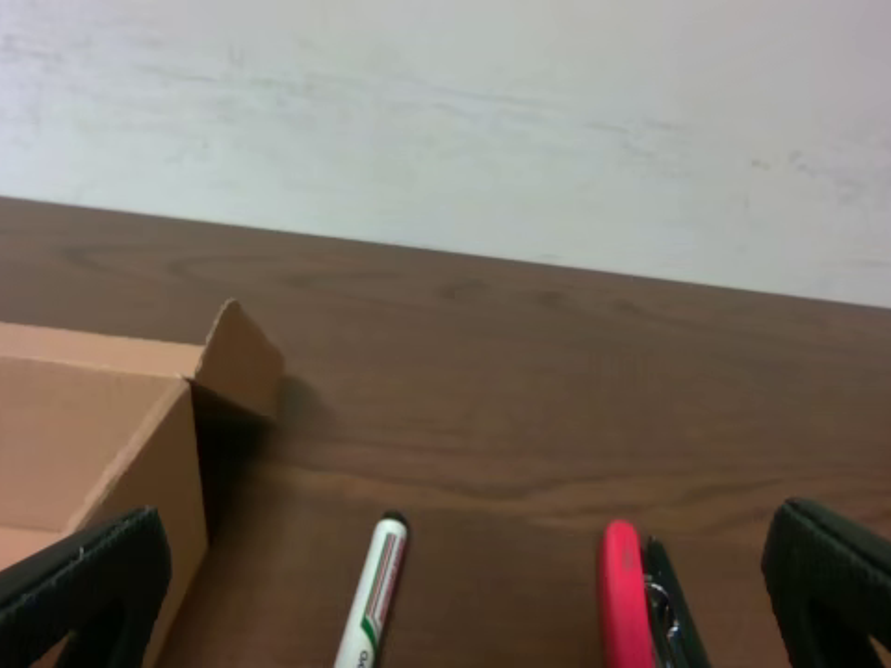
Input: Find: distance between gripper tips and the box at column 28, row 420. Answer in cm.
Output: 23.6
Input: Fingertips to the marker at column 387, row 550, what's the distance (cm)?
Output: 20.4
